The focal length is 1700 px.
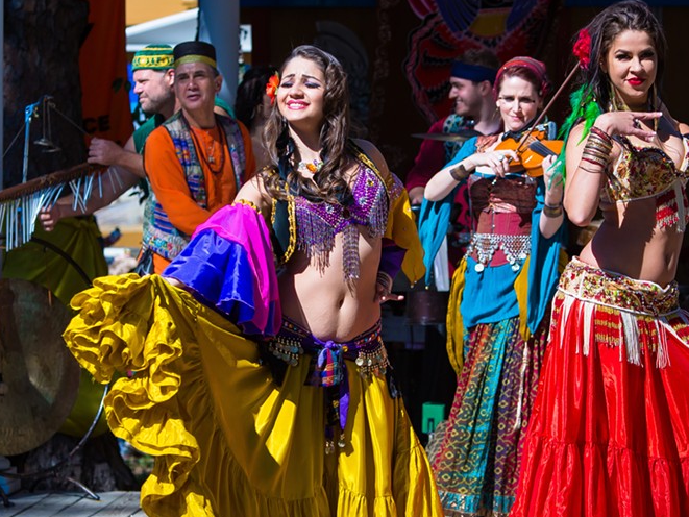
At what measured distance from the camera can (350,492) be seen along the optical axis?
509cm

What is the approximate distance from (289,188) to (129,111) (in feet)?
15.3

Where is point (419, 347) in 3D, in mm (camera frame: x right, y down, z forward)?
(400, 475, 9045)

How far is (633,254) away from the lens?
5.27 meters

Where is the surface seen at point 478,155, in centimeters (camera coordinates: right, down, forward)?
(47, -36, 589)

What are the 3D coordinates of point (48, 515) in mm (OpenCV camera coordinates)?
(-1362, 1182, 7751)

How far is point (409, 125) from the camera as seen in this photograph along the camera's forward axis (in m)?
10.9

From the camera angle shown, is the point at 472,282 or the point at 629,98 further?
the point at 472,282

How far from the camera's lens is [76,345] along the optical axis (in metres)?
4.86

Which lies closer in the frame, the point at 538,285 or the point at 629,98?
the point at 629,98

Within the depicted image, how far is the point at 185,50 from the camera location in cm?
738

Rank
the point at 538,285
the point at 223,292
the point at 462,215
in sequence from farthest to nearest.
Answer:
the point at 462,215 → the point at 538,285 → the point at 223,292

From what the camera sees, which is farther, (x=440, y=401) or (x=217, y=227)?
(x=440, y=401)

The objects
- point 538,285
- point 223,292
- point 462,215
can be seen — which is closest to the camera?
point 223,292

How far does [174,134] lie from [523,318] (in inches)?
68.6

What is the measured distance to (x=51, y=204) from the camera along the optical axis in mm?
7634

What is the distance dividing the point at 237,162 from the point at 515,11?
301 centimetres

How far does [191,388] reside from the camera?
16.5 feet

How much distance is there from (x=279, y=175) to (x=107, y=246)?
10356mm

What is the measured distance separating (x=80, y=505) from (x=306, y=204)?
3398mm

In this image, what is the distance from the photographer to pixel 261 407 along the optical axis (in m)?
5.10

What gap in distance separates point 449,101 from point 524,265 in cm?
353

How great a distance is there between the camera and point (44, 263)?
8426 mm
